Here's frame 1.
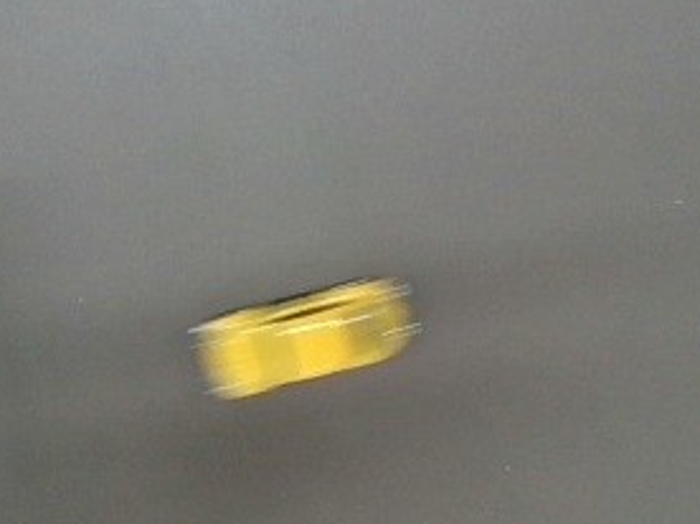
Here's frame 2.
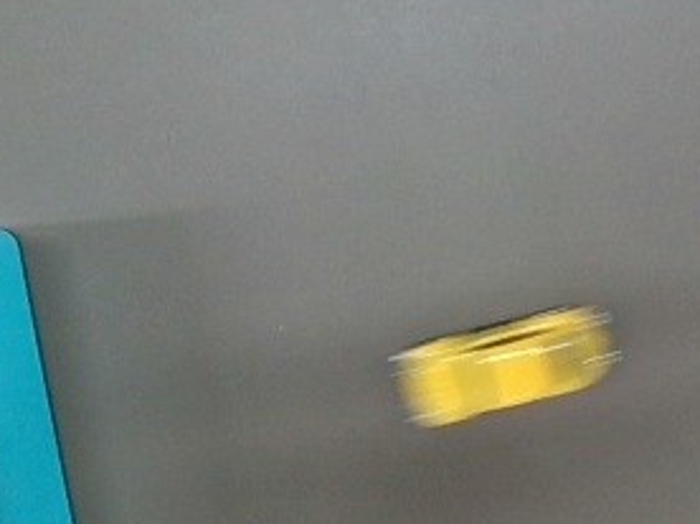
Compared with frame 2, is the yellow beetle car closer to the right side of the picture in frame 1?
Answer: No.
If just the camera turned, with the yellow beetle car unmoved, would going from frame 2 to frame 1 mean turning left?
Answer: No.
